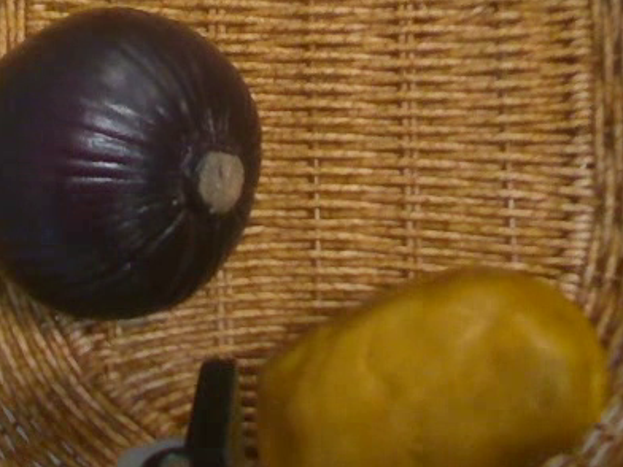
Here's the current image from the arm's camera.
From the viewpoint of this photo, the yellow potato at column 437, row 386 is 234 mm away.
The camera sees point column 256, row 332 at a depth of 290 mm.
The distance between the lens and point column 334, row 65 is 295 mm.
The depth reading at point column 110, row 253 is 227 mm.
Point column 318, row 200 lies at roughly 291 mm from the camera.
